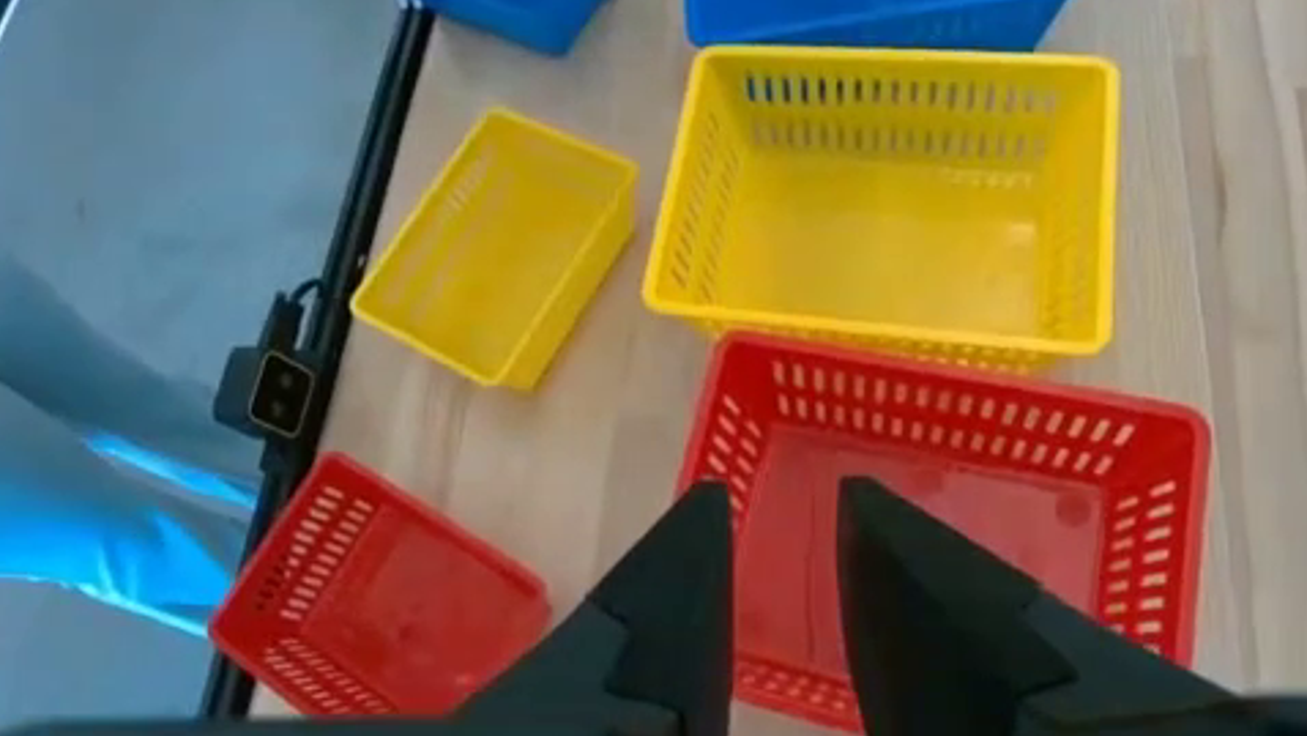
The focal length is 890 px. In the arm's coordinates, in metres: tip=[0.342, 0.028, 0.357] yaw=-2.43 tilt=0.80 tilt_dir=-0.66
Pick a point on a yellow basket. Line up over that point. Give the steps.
Yellow basket: pixel (884, 222)
Spot straight below the gripper: (869, 707)
Error right in the picture ≈ 0.023 m
Error up in the picture ≈ 0.180 m
Picture right, in the arm's axes = (cos(yaw), sin(yaw)) = (cos(-2.43), sin(-2.43)) = (-0.757, -0.653)
Picture up, in the arm's axes = (-sin(yaw), cos(yaw)) = (0.653, -0.757)
Move = error right × picture right + error up × picture up = 0.023 × (-0.757, -0.653) + 0.180 × (0.653, -0.757) = (0.100, -0.151) m
Goal = tip + move = (0.342, 0.028) + (0.100, -0.151) = (0.442, -0.123) m
Distance to move = √(0.100² + (-0.151)²) = 0.181 m
Lined up to begin with (within 0.02 m)? 0.181 ≥ 0.02, so no
